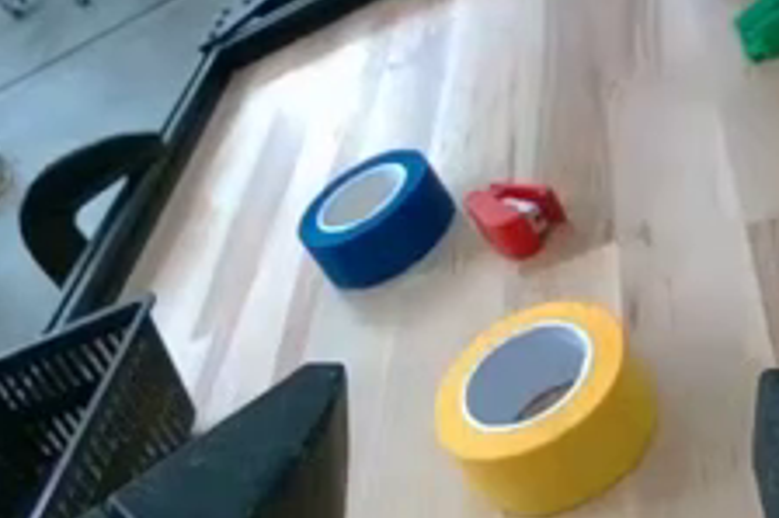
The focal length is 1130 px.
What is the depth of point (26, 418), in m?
0.459
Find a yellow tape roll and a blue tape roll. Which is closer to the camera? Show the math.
Yellow tape roll: pixel (544, 391), depth ~ 32.1 cm
Blue tape roll: pixel (380, 213), depth ~ 44.7 cm
Compare the depths: 32.1 < 44.7
Closer: yellow tape roll
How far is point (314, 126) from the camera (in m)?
0.624
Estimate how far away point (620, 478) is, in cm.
30.7
